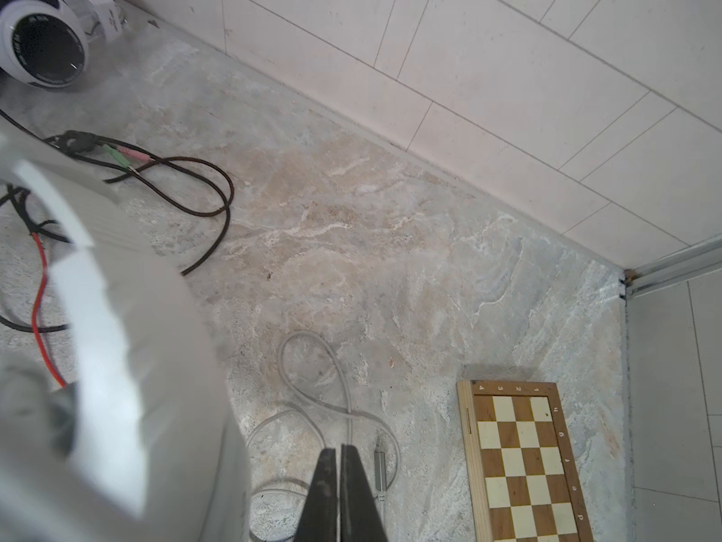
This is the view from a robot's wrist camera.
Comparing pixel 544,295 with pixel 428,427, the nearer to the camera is pixel 428,427.
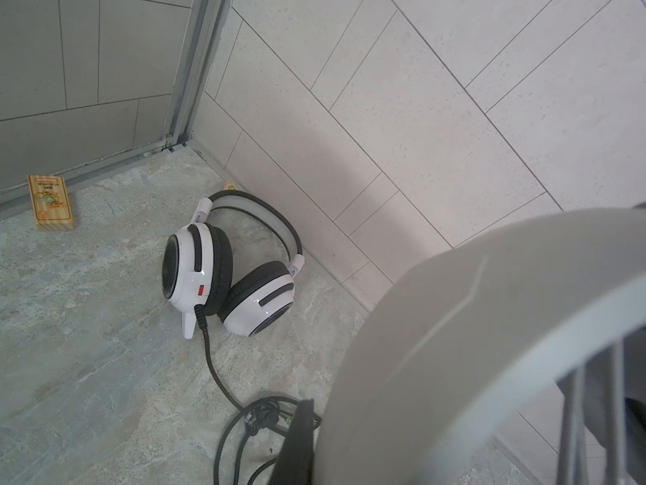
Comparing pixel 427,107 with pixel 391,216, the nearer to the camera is pixel 427,107.
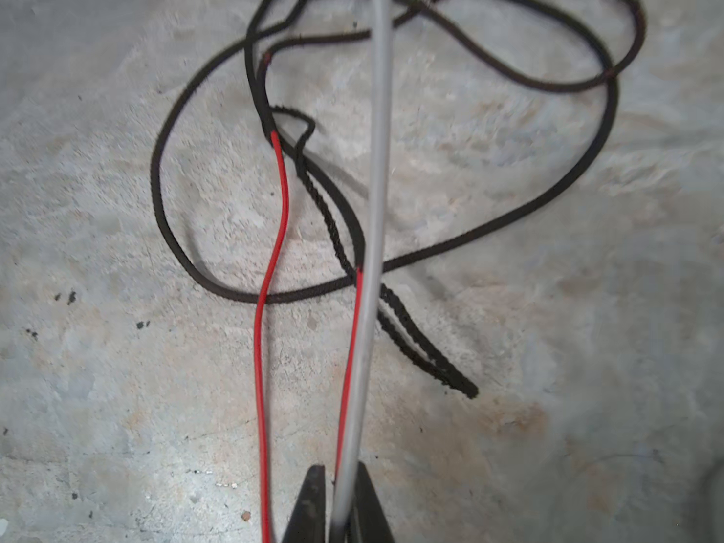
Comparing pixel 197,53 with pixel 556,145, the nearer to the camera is pixel 556,145.
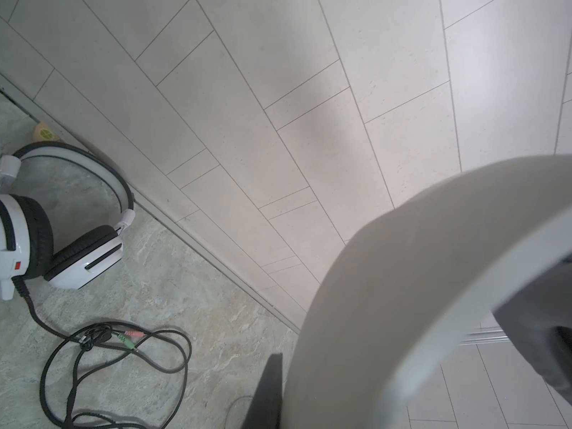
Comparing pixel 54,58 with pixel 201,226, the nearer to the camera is pixel 54,58.
